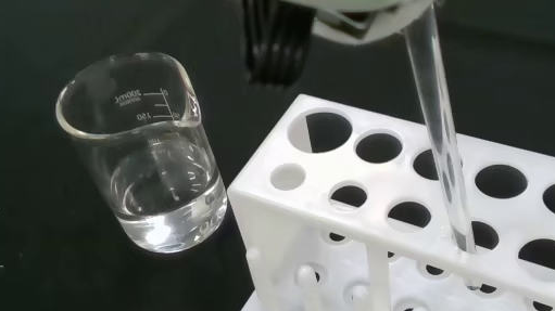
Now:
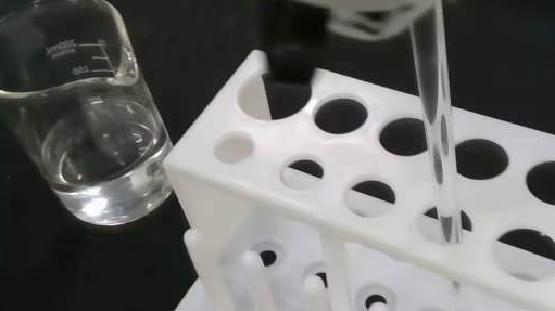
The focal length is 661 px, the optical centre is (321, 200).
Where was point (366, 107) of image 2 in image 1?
[400, 140]
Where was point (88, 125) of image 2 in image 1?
[155, 162]
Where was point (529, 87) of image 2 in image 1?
[541, 121]
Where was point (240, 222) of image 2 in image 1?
[288, 245]
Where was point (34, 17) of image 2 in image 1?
[110, 70]
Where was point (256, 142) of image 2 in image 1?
[306, 172]
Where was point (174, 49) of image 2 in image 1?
[217, 96]
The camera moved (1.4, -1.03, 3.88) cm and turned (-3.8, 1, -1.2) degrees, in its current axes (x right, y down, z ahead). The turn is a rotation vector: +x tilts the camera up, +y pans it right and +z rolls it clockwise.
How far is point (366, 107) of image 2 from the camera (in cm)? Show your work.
Match in image 1: (400, 140)
Lens distortion: small
Without the rotation = (400, 140) rotated by (3.8, -1, 1.2) degrees = (391, 97)
Disparity in x = 391 − 366 = 25 px
Pixels from centre = 391 − 321 = 70 px
Depth = (focal length × move right − pixels from centre × move ahead) ÷ disparity = (661 × 1.4 − 70 × 3.88) ÷ 25 = (925.4 − 271.6) ÷ 25 = 653.8 ÷ 25 = 26.2 cm
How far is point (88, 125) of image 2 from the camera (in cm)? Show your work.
Match in image 1: (155, 162)
Lens distortion: small
Without the rotation = (155, 162) rotated by (3.8, -1, 1.2) degrees = (143, 114)
Disparity in x = 143 − 88 = 55 px
Pixels from centre = 143 − 321 = -178 px
Depth = (focal length × move right − pixels from centre × move ahead) ÷ disparity = (661 × 1.4 − (-178) × 3.88) ÷ 55 = (925.4 − (-690.64)) ÷ 55 = 1616.04 ÷ 55 = 29.4 cm
